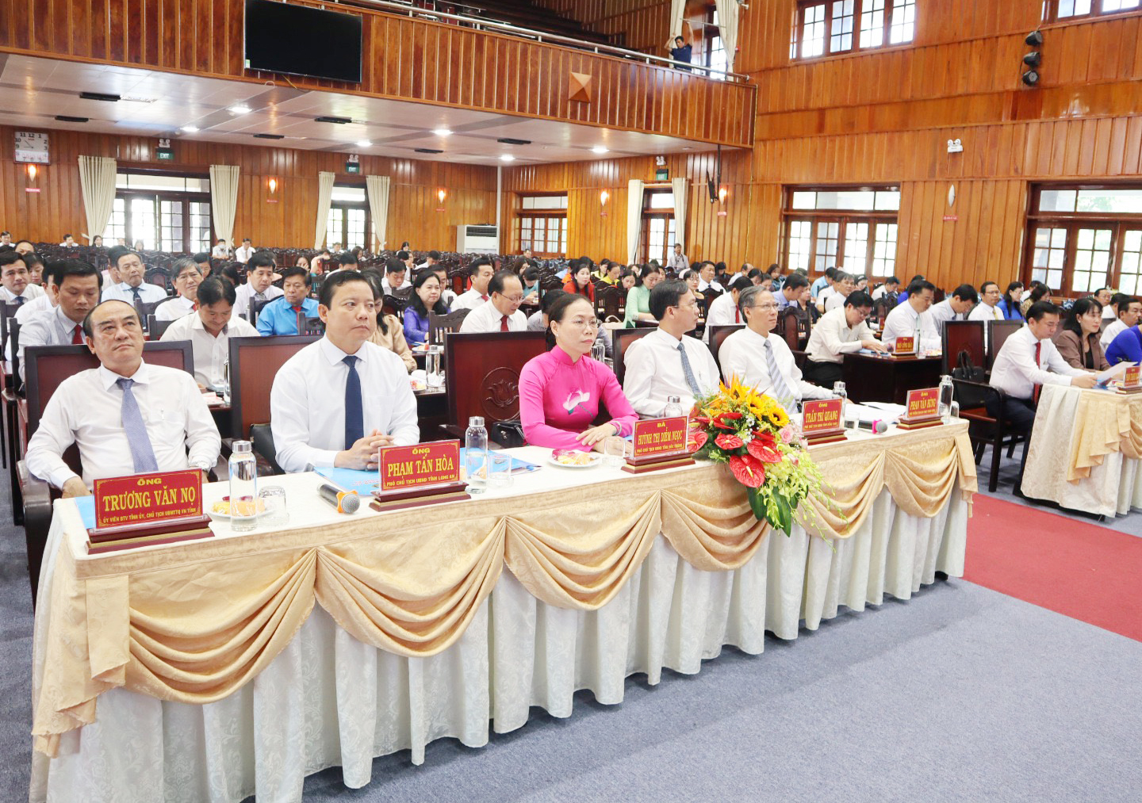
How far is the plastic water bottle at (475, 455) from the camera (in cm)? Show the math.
Edge pixels: (476, 416), (476, 493)
Physical span across the line of sight ≈ 22.4 cm
Apparent span = 493 − 416 = 77 px
Focal length ≈ 850 px
Distance = focal length × physical span / apparent span = 850 × 22.4 / 77 = 247.3 cm
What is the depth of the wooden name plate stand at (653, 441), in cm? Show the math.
Edge pixels: (625, 459), (694, 459)
Physical span across the line of sight ≈ 21.8 cm
Apparent span = 694 − 625 = 69 px
Distance = focal length × physical span / apparent span = 850 × 21.8 / 69 = 268.6 cm
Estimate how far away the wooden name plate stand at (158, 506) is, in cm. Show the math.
Edge pixels: (88, 534), (209, 518)
Physical span across the line of sight ≈ 26.8 cm
Apparent span = √((209 − 88)² + (534 − 518)²) = 122 px
Distance = focal length × physical span / apparent span = 850 × 26.8 / 122 = 186.7 cm
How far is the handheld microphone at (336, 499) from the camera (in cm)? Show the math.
Edge pixels: (318, 492), (359, 504)
Physical span across the line of sight ≈ 10.6 cm
Apparent span = √((359 − 318)² + (504 − 492)²) = 43 px
Distance = focal length × physical span / apparent span = 850 × 10.6 / 43 = 209.5 cm
